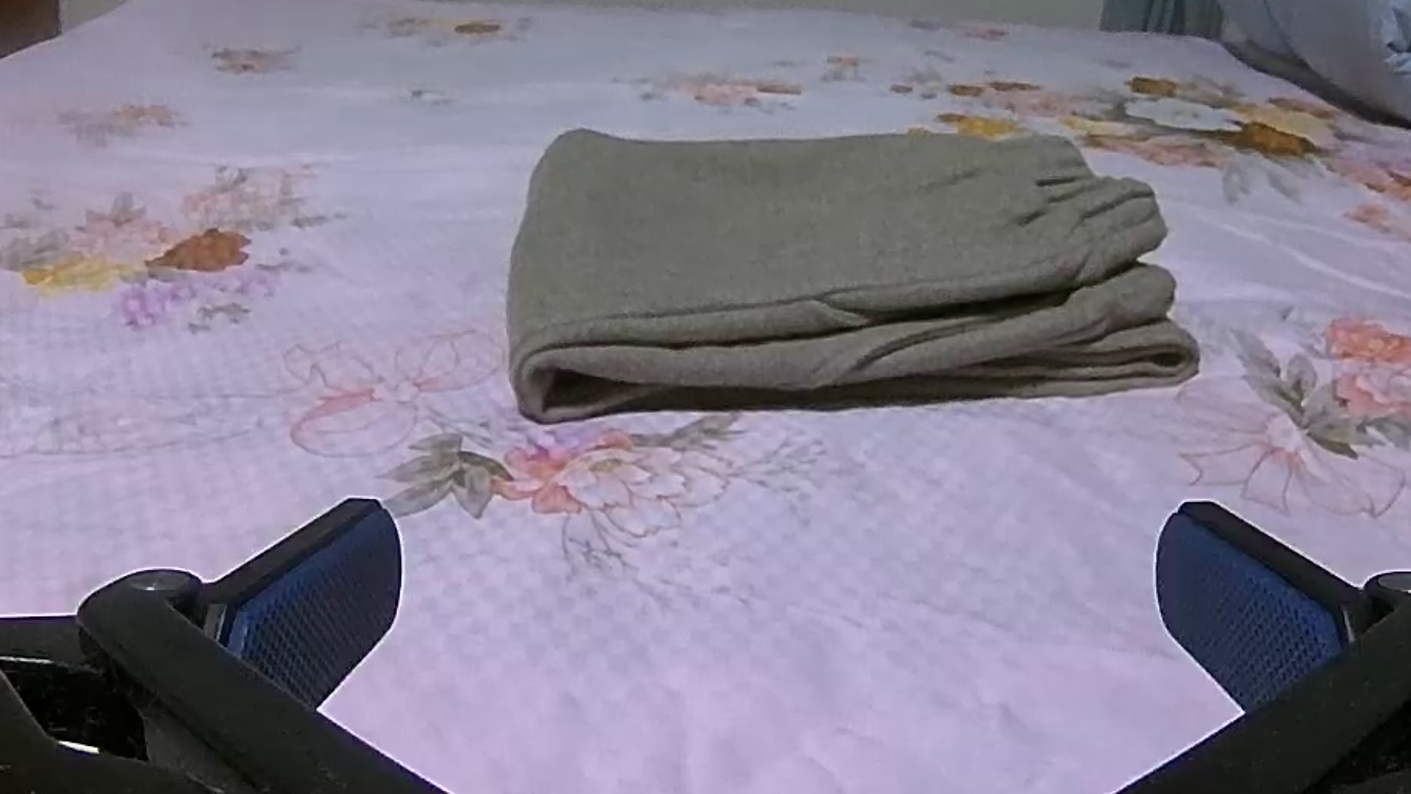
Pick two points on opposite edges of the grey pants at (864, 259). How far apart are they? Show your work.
Physical size ≈ 29.4 cm
Opposite edges: (509, 280), (1161, 243)
Size in pixels = √((1161 − 509)² + (280 − 243)²) = 653 px
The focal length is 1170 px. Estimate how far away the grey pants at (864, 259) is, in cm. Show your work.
Distance from the camera = focal length × physical size ÷ size in pixels = 1170 × 29.4 ÷ 653 = 52.7 cm
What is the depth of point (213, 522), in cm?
32.6
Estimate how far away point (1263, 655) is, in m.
0.106
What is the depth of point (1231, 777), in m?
0.069
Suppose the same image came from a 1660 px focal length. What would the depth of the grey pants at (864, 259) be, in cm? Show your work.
Distance from the camera = focal length × physical size ÷ size in pixels = 1660 × 29.4 ÷ 653 = 74.7 cm
